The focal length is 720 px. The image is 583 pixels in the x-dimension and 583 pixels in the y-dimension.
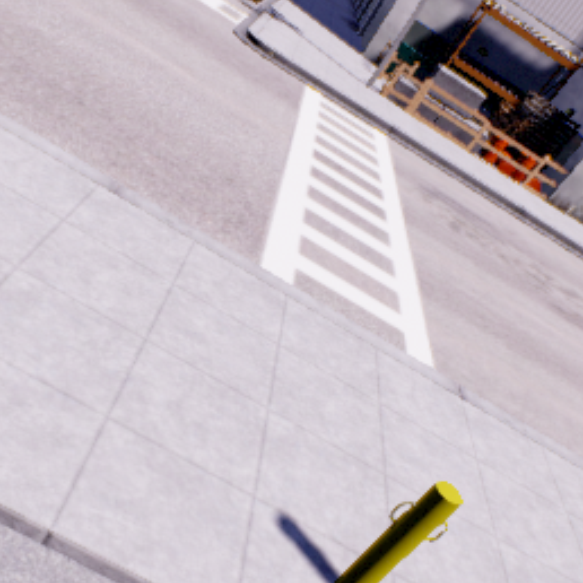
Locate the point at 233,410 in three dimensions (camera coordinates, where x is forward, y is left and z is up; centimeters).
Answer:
(631, 53, -107)

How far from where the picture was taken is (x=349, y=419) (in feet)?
24.1

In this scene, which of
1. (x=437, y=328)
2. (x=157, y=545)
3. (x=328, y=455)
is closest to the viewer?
(x=157, y=545)

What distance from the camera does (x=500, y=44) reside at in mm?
34629

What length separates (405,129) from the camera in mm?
24520

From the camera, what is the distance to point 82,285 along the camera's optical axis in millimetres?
6543

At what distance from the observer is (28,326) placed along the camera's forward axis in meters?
5.61

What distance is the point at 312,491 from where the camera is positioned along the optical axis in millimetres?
6008

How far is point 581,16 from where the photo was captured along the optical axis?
34089mm

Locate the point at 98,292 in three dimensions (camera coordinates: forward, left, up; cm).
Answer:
(660, 182, -3)

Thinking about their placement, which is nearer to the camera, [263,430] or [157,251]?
[263,430]

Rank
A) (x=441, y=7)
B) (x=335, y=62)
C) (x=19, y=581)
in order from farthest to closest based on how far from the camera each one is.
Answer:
(x=441, y=7) → (x=335, y=62) → (x=19, y=581)

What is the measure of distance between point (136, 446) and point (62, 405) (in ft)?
2.06

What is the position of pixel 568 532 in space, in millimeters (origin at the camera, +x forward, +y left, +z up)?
(8068, -2968, -2662)

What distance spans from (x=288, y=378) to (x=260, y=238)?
3.84 meters

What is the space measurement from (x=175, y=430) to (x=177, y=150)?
23.3ft

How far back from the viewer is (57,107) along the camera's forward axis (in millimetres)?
10451

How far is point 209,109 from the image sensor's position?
14774 millimetres

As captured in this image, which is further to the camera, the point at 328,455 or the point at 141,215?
the point at 141,215

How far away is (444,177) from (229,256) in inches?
607

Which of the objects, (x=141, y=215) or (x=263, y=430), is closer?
(x=263, y=430)

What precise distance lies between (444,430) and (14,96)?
716 cm

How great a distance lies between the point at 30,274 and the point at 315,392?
3045 mm
